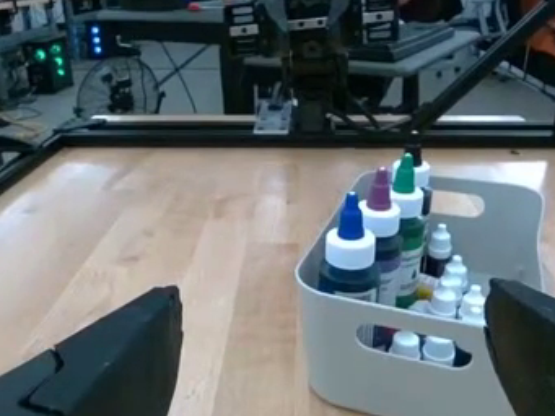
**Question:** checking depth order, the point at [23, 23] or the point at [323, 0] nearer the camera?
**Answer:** point at [323, 0]

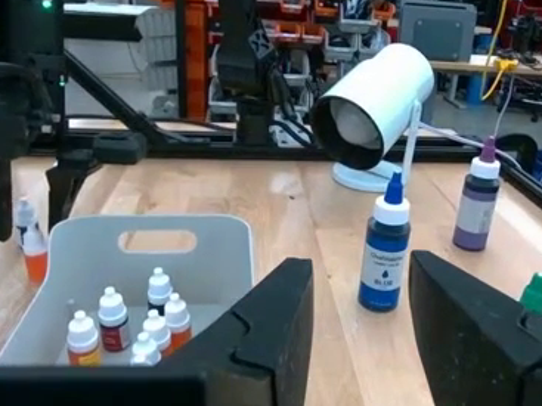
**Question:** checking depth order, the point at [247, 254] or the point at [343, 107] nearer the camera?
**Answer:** point at [247, 254]

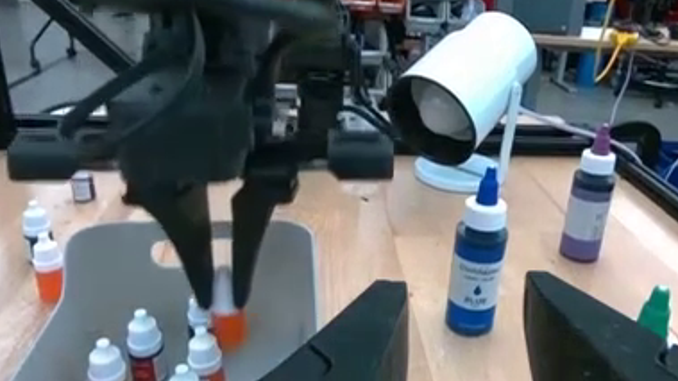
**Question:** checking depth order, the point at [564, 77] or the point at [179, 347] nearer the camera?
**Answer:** point at [179, 347]

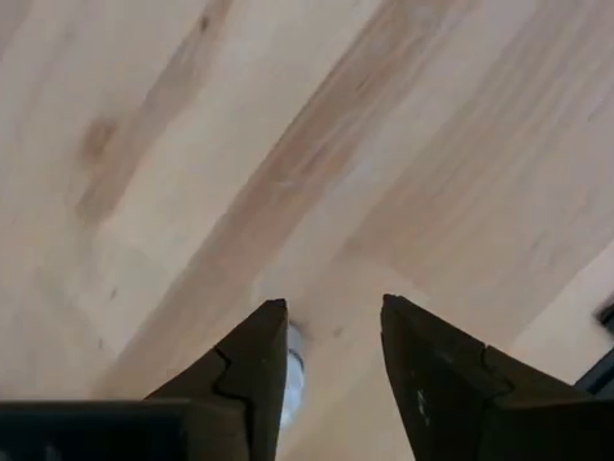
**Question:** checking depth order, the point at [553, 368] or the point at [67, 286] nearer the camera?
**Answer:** point at [67, 286]

